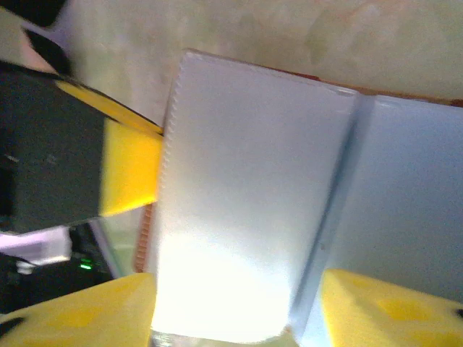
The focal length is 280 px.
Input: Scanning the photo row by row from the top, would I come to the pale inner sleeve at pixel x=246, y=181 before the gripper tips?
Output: Yes
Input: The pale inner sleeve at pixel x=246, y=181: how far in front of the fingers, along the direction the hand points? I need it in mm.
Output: 17 mm
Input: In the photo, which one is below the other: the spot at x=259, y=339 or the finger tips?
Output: The spot at x=259, y=339
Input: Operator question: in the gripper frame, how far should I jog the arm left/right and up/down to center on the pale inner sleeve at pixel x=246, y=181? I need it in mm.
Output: 3 mm right, 30 mm up
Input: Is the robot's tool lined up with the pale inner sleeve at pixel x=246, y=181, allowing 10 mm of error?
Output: No
